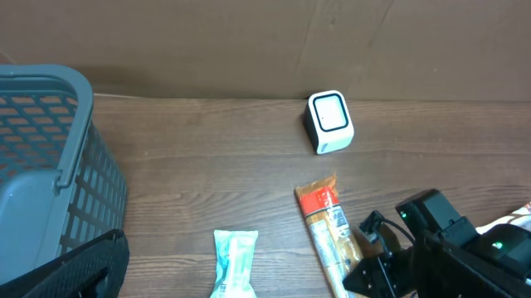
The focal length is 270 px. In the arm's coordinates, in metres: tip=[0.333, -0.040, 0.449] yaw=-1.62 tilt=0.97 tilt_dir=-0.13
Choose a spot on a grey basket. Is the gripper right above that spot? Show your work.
Grey basket: pixel (63, 189)
Spot straight below the gripper: (237, 289)
Gap right in the picture ≈ -0.205 m
Gap up in the picture ≈ 0.089 m
Picture right, in the arm's axes = (cos(yaw), sin(yaw)) = (cos(-1.62), sin(-1.62)) = (-0.049, -0.999)
Picture up, in the arm's axes = (-sin(yaw), cos(yaw)) = (0.999, -0.049)
Move = gap right * picture right + gap up * picture up = -0.205 * (-0.049, -0.999) + 0.089 * (0.999, -0.049) = (0.099, 0.200) m
New position = tip + move = (0.333, -0.040) + (0.099, 0.200) = (0.432, 0.160) m
Distance to move = sqrt(0.099^2 + 0.200^2) = 0.223 m
Lined up (within 0.02 m)? 0.223 >= 0.02, so no
